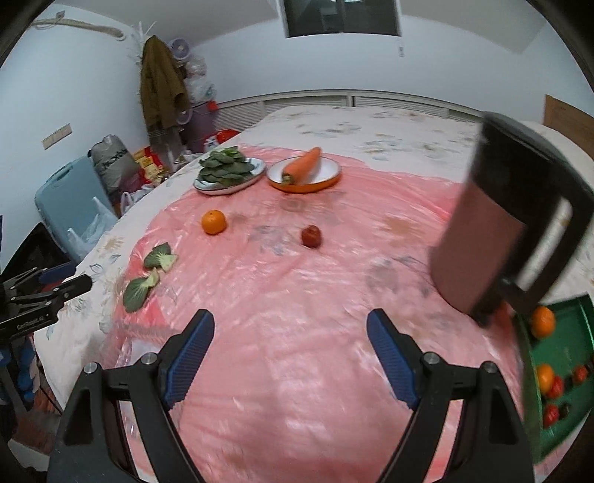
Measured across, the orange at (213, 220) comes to 0.044 m.
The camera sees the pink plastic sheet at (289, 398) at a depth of 0.181 m.
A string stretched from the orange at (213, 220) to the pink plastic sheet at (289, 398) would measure 0.307 m.
